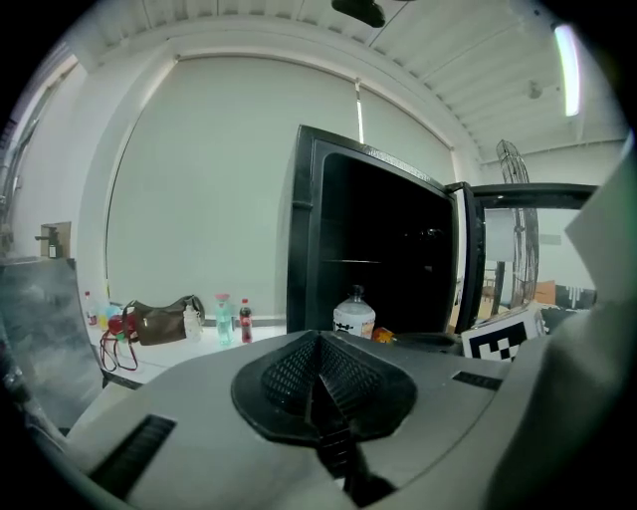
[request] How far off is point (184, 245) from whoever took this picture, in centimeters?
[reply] Looks like 68.9 cm.
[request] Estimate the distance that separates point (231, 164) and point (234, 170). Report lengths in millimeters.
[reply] Around 46 mm.
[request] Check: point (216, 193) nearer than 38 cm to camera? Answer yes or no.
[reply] No.
